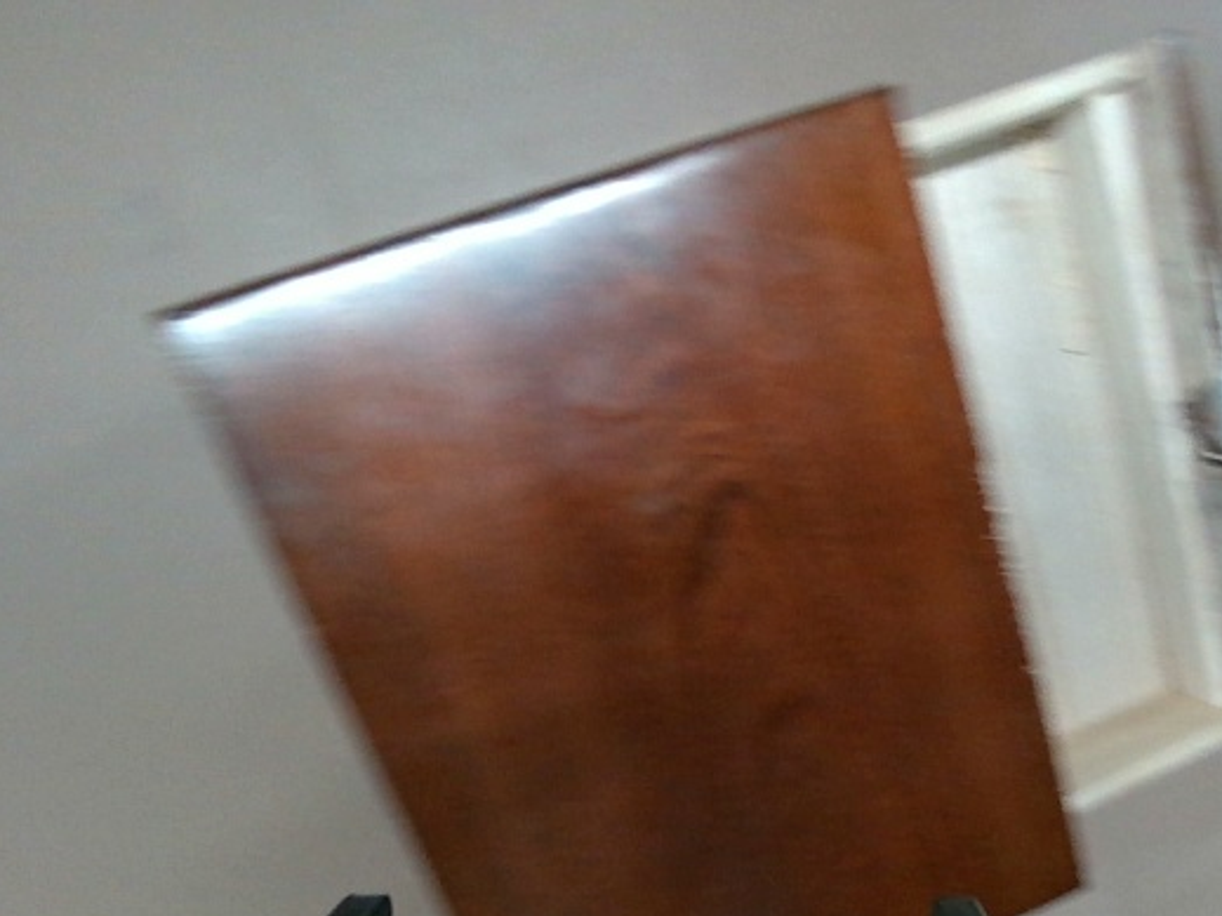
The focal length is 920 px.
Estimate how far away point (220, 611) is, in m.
0.512
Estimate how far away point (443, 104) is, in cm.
47.9
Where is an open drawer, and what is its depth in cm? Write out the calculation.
Location: (1091, 448)
Endpoints: (1040, 79), (1203, 754)
Apparent size = √((1203 − 1040)² + (754 − 79)²) = 694 px
Real size ≈ 32.4 cm
Distance = focal length × real size / apparent size = 920 × 32.4 / 694 = 43.0 cm
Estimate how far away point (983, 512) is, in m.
0.356
